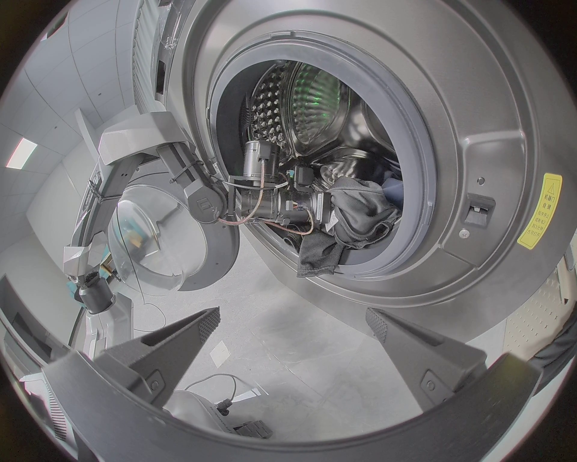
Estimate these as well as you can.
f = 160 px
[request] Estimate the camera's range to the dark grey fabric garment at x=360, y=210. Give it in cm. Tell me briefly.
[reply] 21.7 centimetres from the camera.
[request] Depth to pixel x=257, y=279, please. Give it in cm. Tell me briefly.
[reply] It's about 73.3 centimetres away.
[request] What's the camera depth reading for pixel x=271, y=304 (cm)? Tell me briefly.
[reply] Close to 59.8 centimetres.
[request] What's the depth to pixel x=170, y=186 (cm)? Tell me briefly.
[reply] The camera is 27.6 centimetres from pixel x=170, y=186.
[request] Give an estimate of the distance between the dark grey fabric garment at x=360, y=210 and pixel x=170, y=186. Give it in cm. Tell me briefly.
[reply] Roughly 36.9 centimetres.
